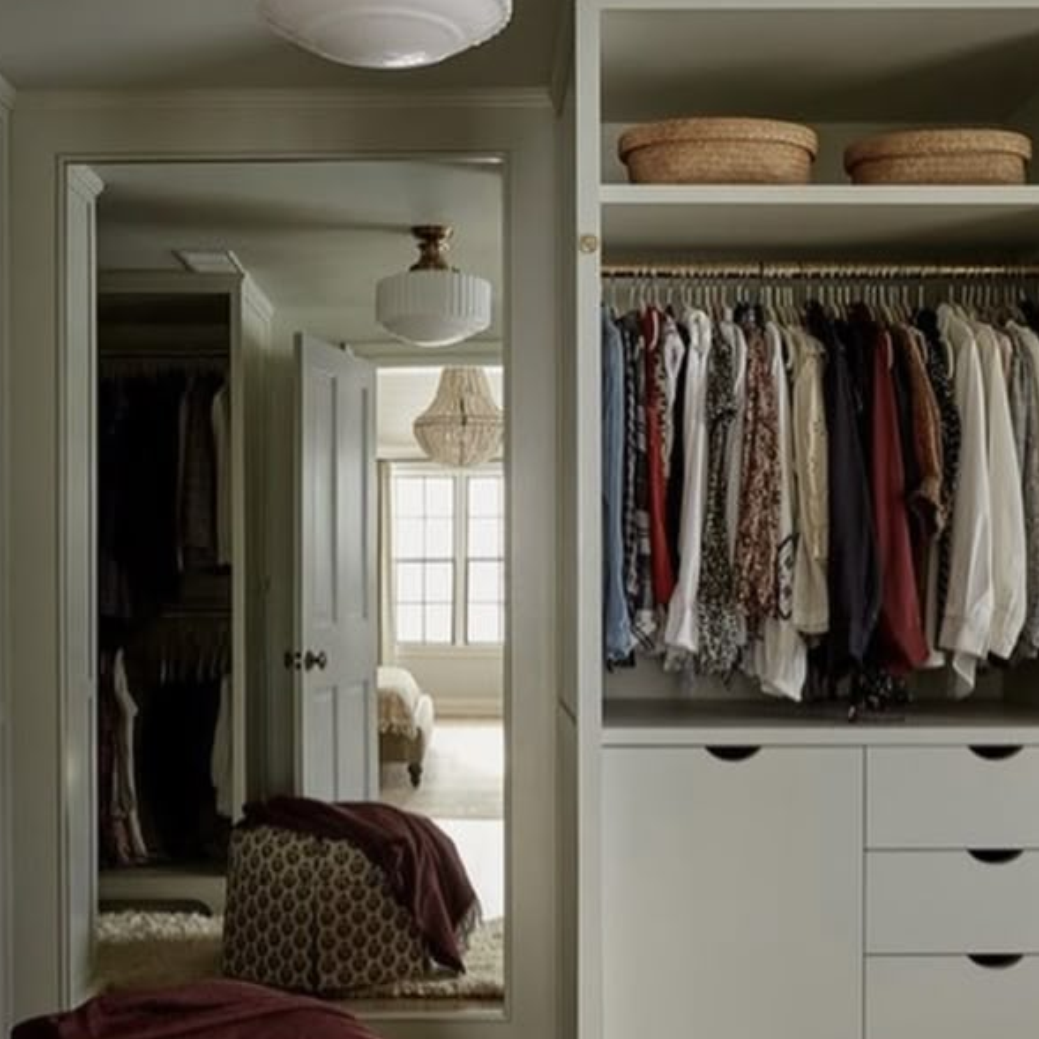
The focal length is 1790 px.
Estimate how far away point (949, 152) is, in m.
3.348
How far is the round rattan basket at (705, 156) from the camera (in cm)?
331.4
